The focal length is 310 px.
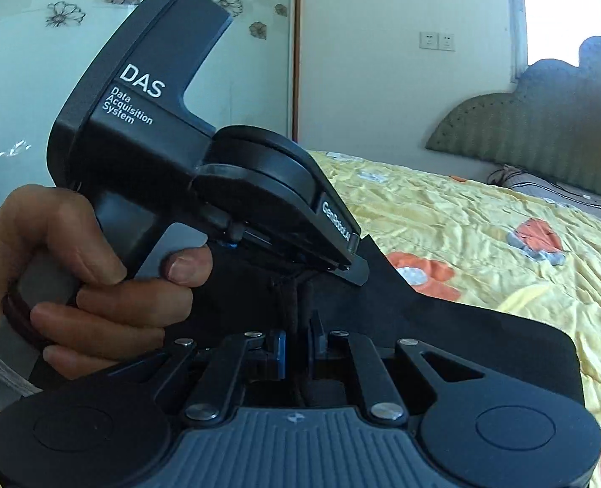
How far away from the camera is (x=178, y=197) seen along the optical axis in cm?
10.2

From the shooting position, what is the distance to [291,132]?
5.493 feet

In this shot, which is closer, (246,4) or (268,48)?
(246,4)

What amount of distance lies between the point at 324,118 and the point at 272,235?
1.618 meters

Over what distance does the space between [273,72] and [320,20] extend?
1.335ft

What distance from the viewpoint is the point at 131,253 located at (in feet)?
0.343

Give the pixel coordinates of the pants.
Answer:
(467, 329)

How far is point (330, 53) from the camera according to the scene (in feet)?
4.680

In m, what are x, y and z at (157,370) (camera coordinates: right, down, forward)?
(-0.038, 0.033, 0.072)

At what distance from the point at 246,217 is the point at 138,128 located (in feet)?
0.161

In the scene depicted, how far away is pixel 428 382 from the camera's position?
0.212ft

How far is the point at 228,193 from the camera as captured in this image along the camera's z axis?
96mm

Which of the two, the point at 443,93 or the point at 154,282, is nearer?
the point at 154,282

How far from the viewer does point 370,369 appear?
0.072 metres

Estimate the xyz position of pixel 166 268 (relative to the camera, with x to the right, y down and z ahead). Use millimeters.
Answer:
(-52, 9, 115)

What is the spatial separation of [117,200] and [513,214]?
0.591 m

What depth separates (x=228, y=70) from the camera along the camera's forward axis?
1170 millimetres

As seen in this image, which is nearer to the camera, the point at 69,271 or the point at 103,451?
the point at 103,451
